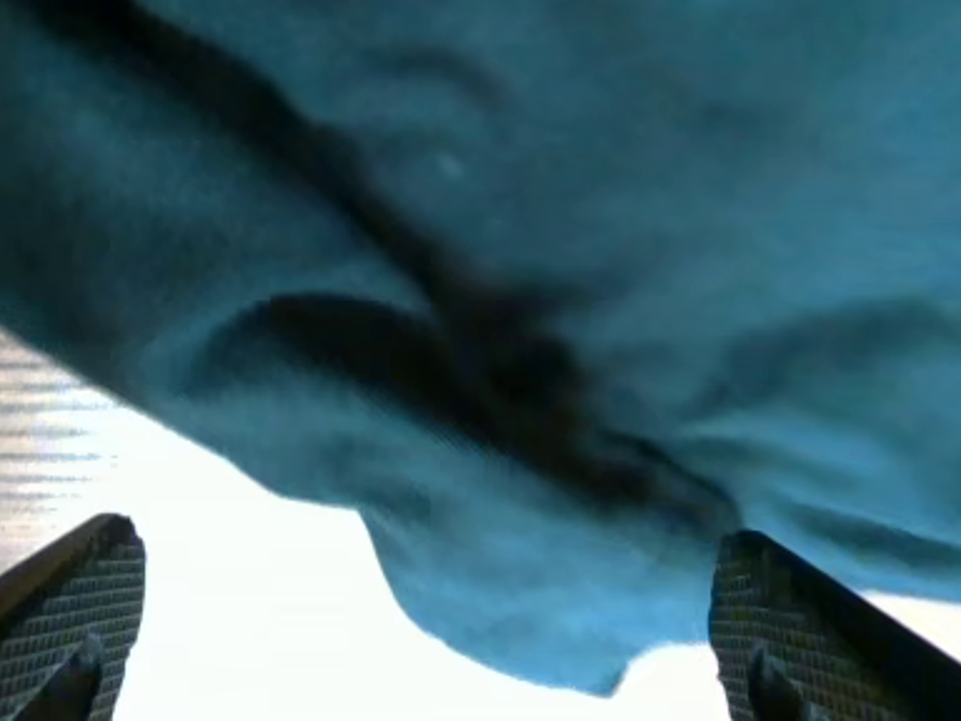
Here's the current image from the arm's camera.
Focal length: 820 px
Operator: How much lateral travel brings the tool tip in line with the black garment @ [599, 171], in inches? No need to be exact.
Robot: Something like 1 inch to the right.
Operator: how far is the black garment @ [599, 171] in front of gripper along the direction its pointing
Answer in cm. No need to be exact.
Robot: The black garment @ [599, 171]: 3 centimetres.
